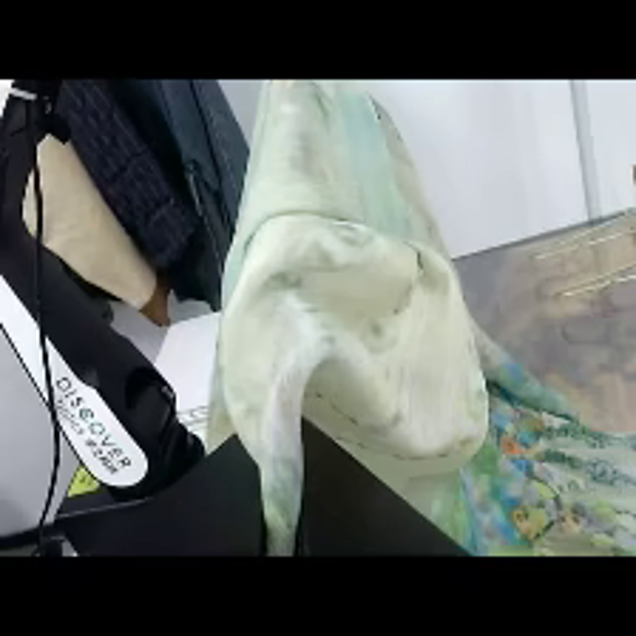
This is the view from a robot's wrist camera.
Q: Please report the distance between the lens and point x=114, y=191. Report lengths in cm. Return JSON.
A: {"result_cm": 109.4}
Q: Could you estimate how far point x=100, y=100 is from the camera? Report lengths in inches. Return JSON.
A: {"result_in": 40.2}
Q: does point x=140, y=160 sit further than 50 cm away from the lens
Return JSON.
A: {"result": true}
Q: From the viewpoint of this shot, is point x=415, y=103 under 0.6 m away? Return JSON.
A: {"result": false}
